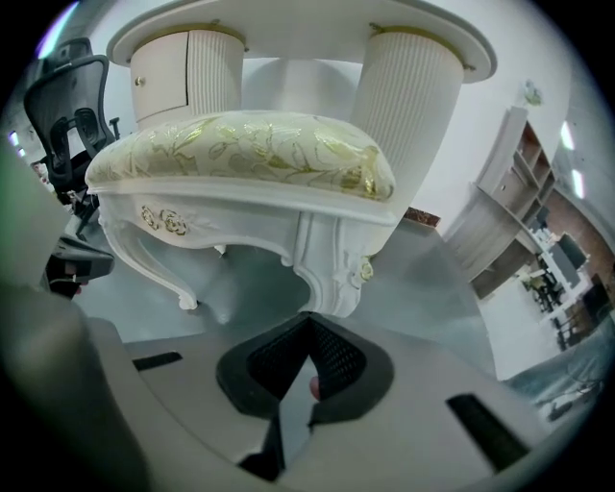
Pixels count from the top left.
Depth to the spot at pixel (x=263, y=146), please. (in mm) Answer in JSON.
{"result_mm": 61}
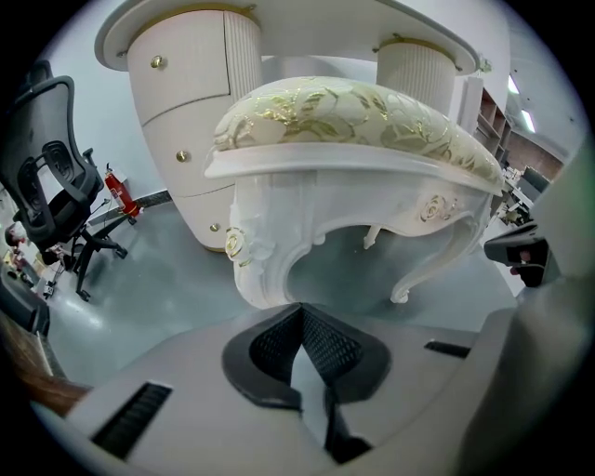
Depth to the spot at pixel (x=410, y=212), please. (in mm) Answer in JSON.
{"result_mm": 98}
